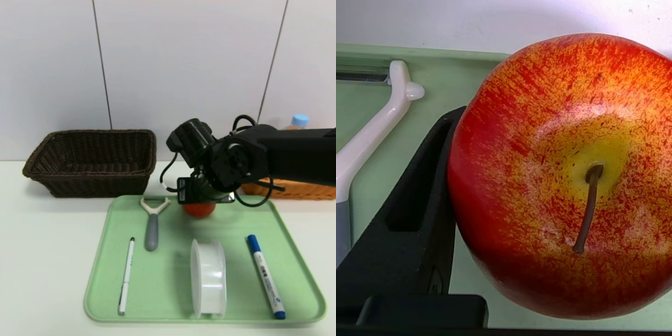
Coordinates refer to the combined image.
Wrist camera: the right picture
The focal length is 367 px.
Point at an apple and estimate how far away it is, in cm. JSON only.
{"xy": [588, 173], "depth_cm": 8.6}
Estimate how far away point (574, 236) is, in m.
0.085
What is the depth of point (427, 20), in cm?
16.6
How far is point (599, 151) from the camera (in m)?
0.086
